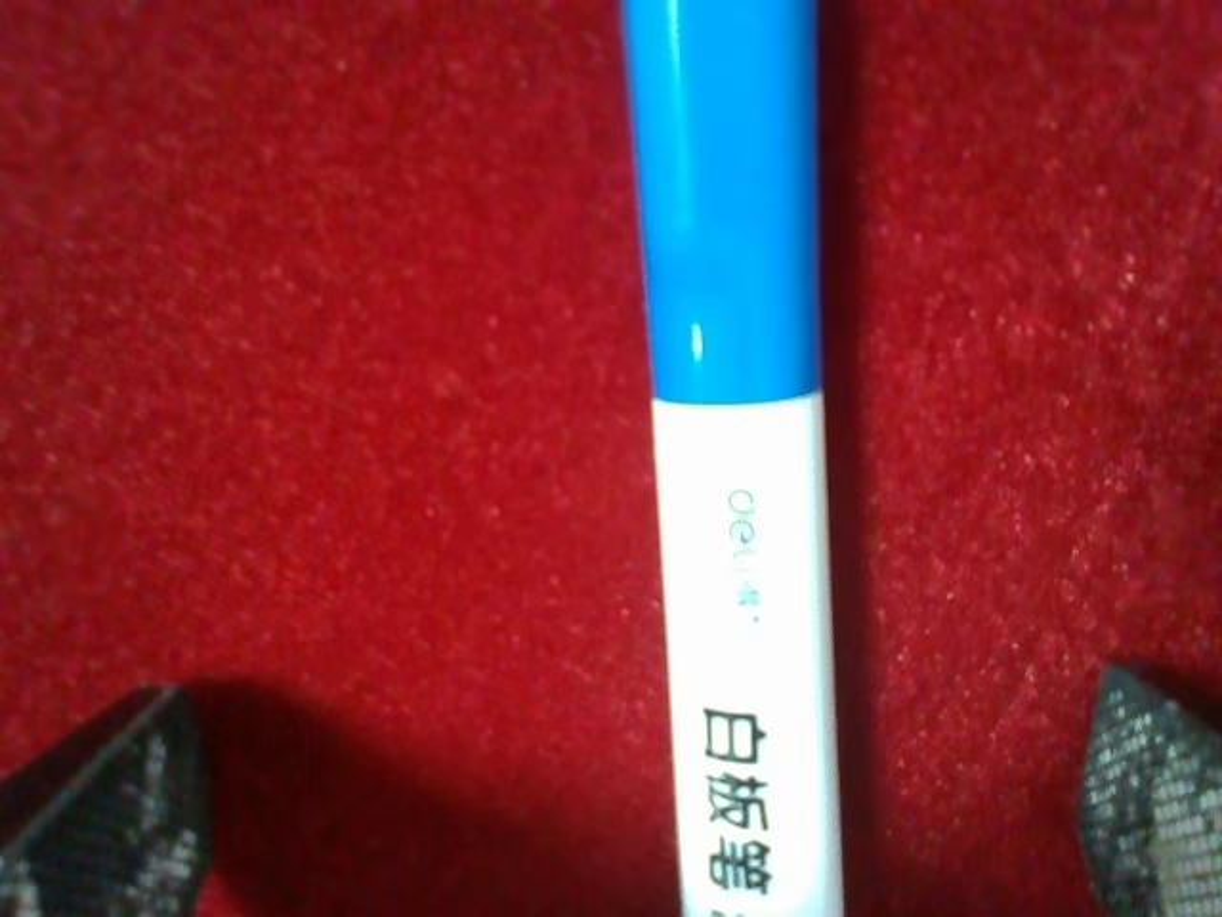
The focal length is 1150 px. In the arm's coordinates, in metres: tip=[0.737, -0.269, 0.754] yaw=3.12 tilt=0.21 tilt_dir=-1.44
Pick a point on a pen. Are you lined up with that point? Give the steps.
Pen: at (722, 113)
Where the gripper would land: (651, 761)
Gap right in the picture ≈ 0.006 m
Gap up in the picture ≈ 0.063 m
Picture right, in the arm's axes = (cos(yaw), sin(yaw)) = (cos(3.12), sin(3.12)) = (-1.000, 0.022)
Picture up, in the arm's axes = (-sin(yaw), cos(yaw)) = (-0.022, -1.000)
Move = gap right × picture right + gap up × picture up = 0.006 × (-1.000, 0.022) + 0.063 × (-0.022, -1.000) = (-0.007, -0.063) m
New position = tip + move = (0.737, -0.269) + (-0.007, -0.063) = (0.730, -0.332) m
Length of the move = √((-0.007)² + (-0.063)²) = 0.063 m
Lined up (within 0.02 m)? 0.063 ≥ 0.02, so no
